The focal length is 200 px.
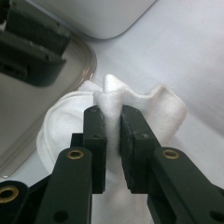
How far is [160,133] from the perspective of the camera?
0.369 feet

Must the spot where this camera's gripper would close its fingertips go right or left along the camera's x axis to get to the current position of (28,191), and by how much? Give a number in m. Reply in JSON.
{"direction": "left", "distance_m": 0.021}

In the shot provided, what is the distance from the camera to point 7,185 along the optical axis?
0.176 ft

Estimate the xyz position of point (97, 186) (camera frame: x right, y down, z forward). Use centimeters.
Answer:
(-0.5, 2.8, 7.4)

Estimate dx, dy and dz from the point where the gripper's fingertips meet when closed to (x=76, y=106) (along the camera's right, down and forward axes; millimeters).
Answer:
(-22, -10, 15)

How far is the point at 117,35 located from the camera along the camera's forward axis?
0.20 m

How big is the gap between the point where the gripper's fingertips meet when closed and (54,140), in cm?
3.7

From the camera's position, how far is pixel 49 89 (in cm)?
18.6

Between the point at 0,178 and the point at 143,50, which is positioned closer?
the point at 0,178

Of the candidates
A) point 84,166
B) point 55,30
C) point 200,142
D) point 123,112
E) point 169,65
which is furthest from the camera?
point 169,65

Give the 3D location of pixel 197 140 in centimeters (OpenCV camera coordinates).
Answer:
(6.1, 2.0, 15.1)

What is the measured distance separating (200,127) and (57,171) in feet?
0.41

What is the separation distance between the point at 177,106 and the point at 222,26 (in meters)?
0.12

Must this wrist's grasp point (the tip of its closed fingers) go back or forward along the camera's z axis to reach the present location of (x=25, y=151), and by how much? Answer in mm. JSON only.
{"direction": "forward", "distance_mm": 55}

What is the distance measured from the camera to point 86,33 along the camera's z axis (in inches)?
7.76

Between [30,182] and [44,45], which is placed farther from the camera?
[30,182]

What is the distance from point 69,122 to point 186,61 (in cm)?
11.3

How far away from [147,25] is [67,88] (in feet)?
0.32

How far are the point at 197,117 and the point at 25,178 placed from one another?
0.14 metres

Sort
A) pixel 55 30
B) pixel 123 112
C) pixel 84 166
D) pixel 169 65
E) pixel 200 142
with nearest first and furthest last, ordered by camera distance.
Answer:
pixel 84 166
pixel 123 112
pixel 55 30
pixel 200 142
pixel 169 65

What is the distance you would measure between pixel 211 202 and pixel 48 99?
0.16 metres

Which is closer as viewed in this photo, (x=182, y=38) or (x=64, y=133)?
(x=64, y=133)

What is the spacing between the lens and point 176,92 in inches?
6.57

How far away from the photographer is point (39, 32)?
0.397ft

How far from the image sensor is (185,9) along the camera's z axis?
0.640 feet

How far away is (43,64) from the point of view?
107 millimetres

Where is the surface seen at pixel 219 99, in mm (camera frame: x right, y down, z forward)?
(80, -9, 159)
